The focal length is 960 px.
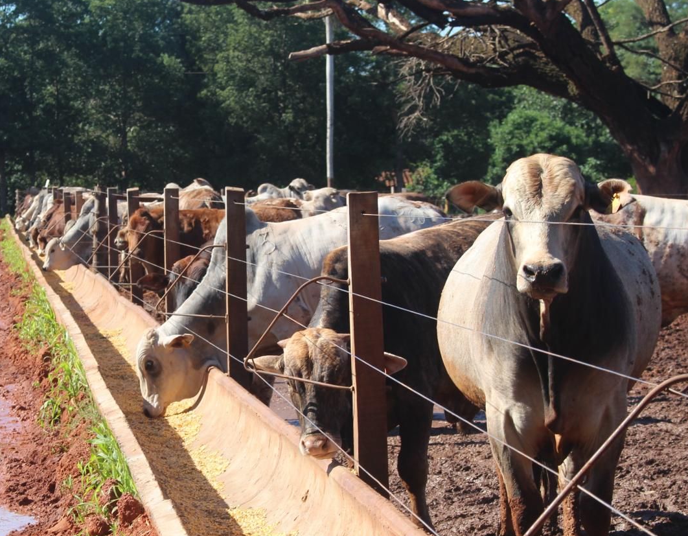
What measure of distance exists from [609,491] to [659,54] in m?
11.0

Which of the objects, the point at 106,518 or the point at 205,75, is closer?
the point at 106,518

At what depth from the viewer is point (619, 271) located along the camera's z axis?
5.17 metres

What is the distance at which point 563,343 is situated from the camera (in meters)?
4.29

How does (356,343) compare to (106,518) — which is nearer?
(356,343)

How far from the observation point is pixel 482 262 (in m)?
5.30

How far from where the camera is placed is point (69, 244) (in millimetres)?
17764

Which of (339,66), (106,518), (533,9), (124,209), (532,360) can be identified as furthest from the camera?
(339,66)

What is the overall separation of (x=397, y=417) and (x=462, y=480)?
1120 millimetres

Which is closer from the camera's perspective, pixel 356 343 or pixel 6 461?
pixel 356 343

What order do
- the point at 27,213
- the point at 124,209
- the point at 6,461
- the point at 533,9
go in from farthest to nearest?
the point at 27,213
the point at 124,209
the point at 533,9
the point at 6,461

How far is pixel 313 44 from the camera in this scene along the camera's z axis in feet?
150

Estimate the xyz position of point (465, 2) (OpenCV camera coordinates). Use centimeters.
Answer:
(151, -330, 1194)

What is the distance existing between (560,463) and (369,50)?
371 inches

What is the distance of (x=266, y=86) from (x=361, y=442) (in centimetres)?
4280

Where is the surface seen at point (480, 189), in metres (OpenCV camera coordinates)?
(0.65, -0.37, 4.56)

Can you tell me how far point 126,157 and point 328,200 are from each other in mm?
36167

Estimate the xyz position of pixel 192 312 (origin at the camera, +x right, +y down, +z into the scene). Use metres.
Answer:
(-1.29, 0.38, 8.26)

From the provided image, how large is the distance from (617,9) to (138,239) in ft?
153

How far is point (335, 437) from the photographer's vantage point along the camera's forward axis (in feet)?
17.3

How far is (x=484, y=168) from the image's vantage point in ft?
145

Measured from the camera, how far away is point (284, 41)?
4523cm

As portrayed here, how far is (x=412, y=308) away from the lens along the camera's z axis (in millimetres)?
6434
